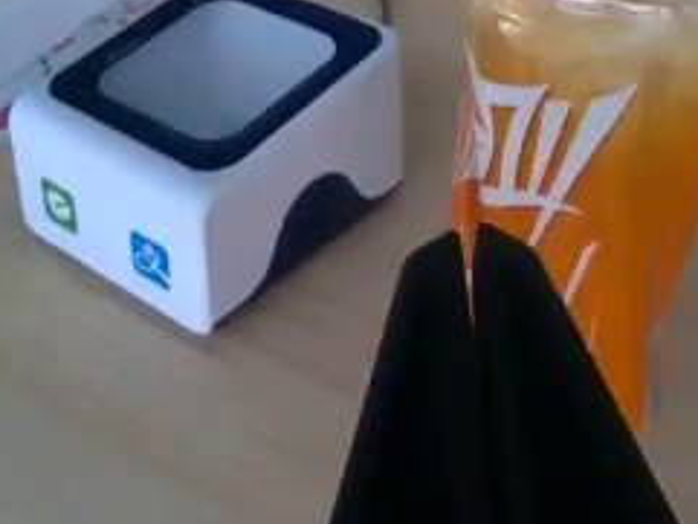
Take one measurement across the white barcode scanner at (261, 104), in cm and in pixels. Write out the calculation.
Actual size ≈ 13.0 cm
Endpoints: (67, 251), (369, 23)
Size in pixels = √((369 − 67)² + (251 − 23)²) = 378 px
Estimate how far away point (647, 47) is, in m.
0.17
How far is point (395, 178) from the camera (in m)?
0.36
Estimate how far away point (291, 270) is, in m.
0.33
